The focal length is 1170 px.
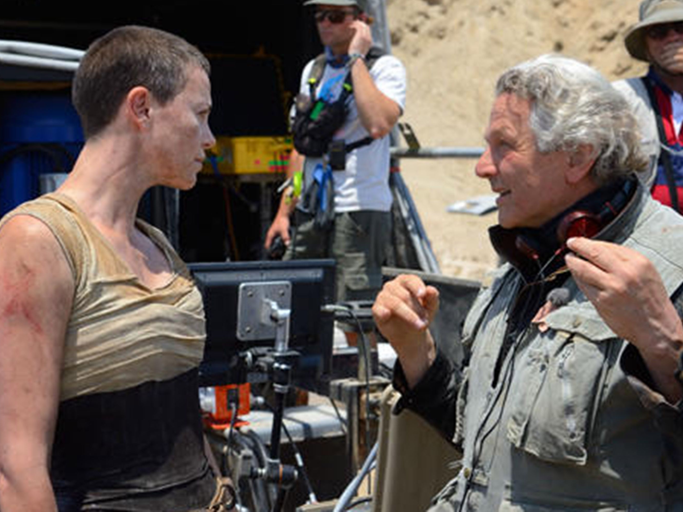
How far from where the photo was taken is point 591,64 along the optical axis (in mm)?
26666

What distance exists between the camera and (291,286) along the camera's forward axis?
3.80m

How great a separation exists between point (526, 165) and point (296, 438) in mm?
2631

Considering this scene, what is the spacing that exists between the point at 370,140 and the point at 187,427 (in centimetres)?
387

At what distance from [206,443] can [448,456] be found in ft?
2.64

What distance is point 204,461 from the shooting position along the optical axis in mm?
2622

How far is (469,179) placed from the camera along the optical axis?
23990 mm

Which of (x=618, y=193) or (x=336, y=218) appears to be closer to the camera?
(x=618, y=193)

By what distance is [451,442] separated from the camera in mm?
3026

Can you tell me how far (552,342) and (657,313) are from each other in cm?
37

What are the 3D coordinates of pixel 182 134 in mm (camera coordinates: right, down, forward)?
(-343, -263, 2535)

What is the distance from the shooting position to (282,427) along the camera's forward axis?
4.36m

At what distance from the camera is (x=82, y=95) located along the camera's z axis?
8.24 feet

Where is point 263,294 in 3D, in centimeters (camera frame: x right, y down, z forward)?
(-25, 12, 377)

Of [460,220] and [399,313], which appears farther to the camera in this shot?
[460,220]

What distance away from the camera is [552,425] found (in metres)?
2.44

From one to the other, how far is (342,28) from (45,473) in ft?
14.5

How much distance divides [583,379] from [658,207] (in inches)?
19.5

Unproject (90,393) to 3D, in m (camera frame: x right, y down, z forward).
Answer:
(-0.50, 0.28, 2.35)

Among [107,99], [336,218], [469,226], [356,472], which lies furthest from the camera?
[469,226]

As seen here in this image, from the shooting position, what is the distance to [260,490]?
4.25 metres

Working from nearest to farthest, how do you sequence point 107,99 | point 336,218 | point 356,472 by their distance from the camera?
point 107,99 → point 356,472 → point 336,218

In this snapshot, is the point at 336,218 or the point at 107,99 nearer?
the point at 107,99
